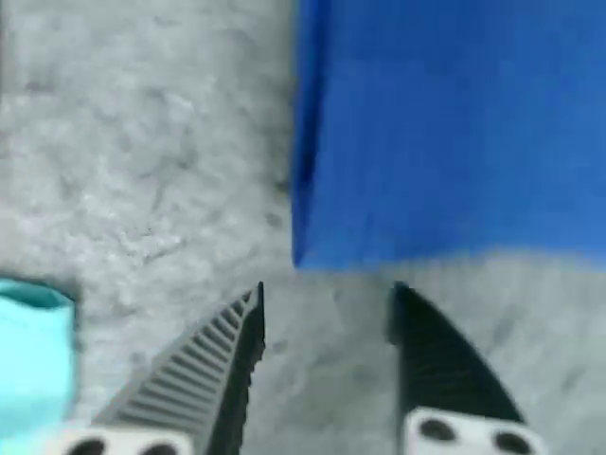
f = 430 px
[request] What's the camera's distance to the spot at x=484, y=92?
[reply] 0.135 m
[request] If I'm looking through this camera, how far away is the spot at x=305, y=167?
[reply] 0.146 m
[request] Along the viewing direction, how far away is the spot at x=598, y=62?
[reply] 0.131 m
[request] Can you tell if the spot at x=503, y=351 is closer to the camera than the spot at x=411, y=235? Return a boolean.
[reply] false
[request] I want to know how far the spot at x=592, y=208 is from the camera.
[reply] 0.152 m
[request] Estimate the real-world distance between the spot at x=145, y=168 and the spot at x=592, y=208.
[reply] 0.157 m
